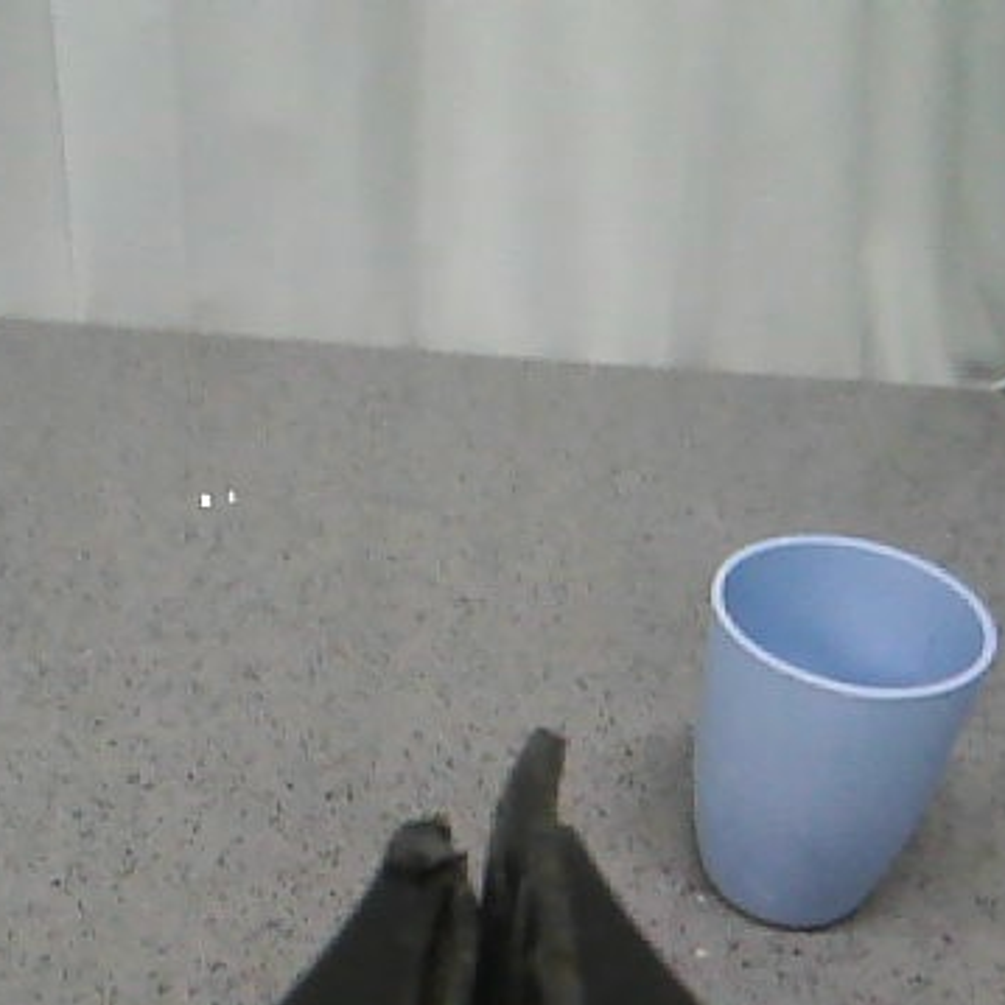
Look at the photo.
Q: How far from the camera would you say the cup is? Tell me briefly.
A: Around 17.1 inches.
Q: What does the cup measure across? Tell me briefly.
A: Something like 2.8 inches.
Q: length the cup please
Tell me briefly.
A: close to 4.7 inches
